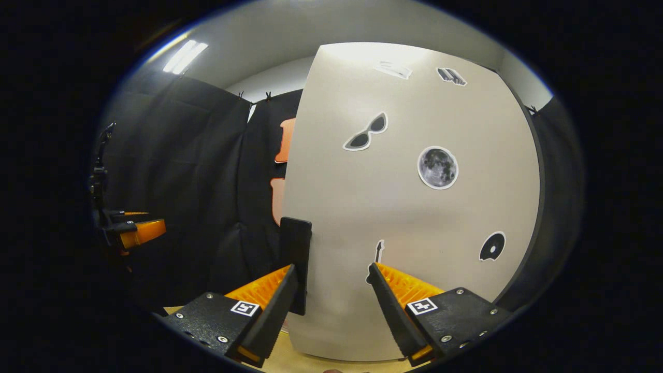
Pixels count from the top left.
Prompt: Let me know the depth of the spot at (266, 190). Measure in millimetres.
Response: 816 mm.

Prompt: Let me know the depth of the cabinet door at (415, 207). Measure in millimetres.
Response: 139 mm.

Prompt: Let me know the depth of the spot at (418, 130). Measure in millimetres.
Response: 141 mm.

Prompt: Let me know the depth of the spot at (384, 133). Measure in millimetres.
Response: 151 mm.

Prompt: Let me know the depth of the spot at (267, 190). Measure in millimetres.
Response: 813 mm.

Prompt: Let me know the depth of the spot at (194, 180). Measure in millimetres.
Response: 659 mm.

